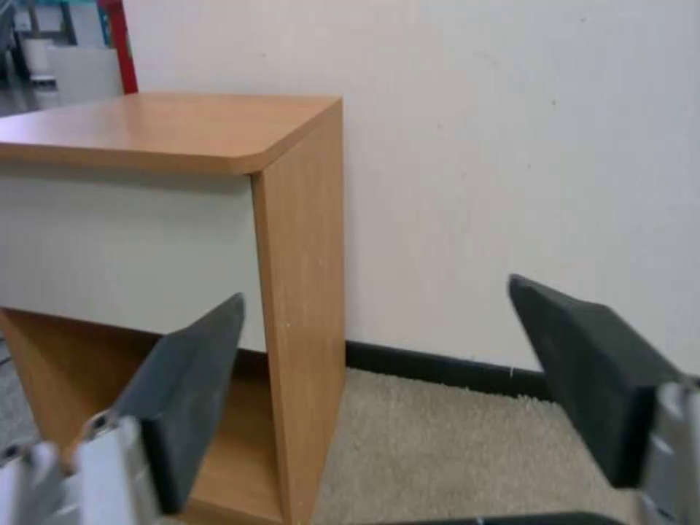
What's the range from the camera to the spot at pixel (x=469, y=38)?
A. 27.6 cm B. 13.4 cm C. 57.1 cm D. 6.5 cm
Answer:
C
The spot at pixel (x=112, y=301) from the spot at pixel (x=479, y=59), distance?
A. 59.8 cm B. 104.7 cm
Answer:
A
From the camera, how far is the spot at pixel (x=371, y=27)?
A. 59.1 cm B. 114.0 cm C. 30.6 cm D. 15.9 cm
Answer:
A
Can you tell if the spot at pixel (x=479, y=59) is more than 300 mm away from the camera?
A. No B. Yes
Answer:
B
